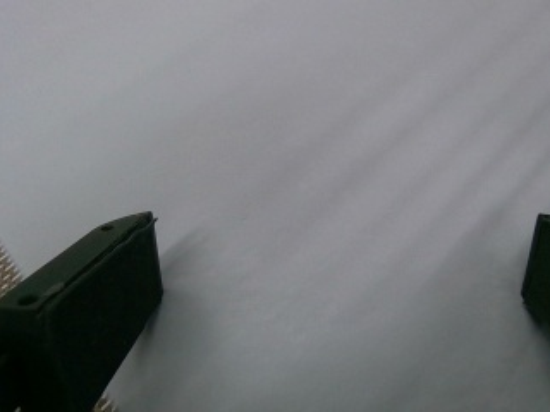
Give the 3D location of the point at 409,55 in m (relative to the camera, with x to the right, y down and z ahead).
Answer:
(0.048, -0.054, 0.129)

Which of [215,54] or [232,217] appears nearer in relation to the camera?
[232,217]

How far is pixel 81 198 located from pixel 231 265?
0.050 meters

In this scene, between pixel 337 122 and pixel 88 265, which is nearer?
pixel 88 265

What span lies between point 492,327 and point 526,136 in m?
0.063

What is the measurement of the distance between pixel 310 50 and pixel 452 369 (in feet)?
0.362

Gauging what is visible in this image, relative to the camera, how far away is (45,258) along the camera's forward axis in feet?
0.348

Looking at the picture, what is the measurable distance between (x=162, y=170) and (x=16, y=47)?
81 millimetres

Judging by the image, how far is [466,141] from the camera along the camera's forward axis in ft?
0.369

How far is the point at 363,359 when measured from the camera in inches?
3.51

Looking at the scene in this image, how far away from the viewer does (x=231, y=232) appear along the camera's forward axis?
10.6 cm

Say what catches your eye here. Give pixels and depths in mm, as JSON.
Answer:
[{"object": "pale sheet", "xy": [330, 172], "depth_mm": 111}]

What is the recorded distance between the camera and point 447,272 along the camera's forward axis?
0.096 meters

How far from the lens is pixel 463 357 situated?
0.285 ft

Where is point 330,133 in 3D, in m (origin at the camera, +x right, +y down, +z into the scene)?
(0.018, -0.023, 0.117)

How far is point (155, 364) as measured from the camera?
0.306 feet

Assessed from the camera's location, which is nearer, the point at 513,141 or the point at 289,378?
the point at 289,378

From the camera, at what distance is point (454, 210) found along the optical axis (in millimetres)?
103
